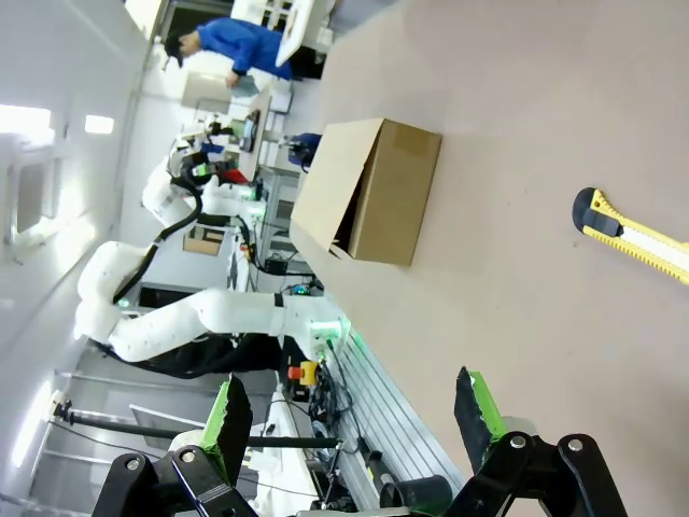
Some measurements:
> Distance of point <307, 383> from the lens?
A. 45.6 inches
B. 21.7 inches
A.
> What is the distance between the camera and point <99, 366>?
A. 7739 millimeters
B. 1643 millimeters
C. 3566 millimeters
C.
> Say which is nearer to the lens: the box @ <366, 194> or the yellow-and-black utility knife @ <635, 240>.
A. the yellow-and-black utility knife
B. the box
A.
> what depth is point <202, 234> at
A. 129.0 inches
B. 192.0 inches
A.
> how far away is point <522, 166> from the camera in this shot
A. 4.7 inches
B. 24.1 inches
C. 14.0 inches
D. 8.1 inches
C.
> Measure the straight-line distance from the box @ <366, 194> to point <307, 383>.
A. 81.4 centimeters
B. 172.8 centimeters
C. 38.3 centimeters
A.
